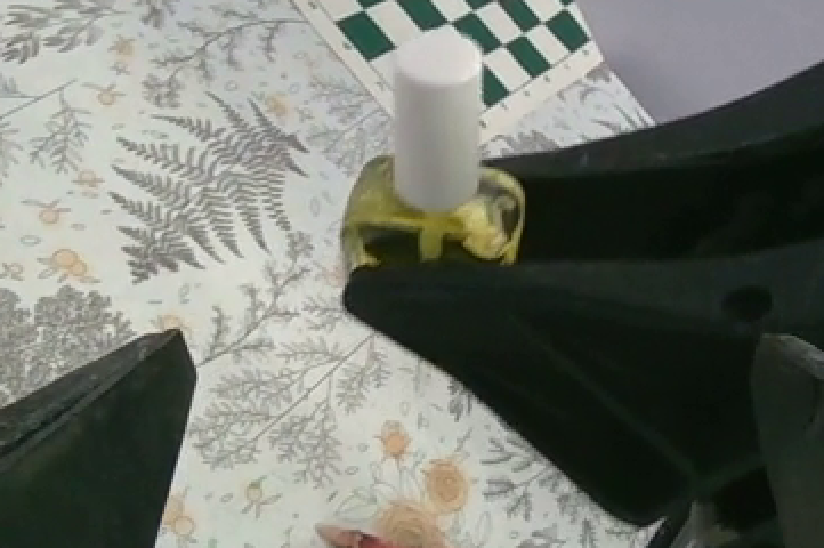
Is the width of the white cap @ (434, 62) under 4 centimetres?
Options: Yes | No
Yes
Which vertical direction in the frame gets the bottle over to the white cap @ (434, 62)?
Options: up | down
up
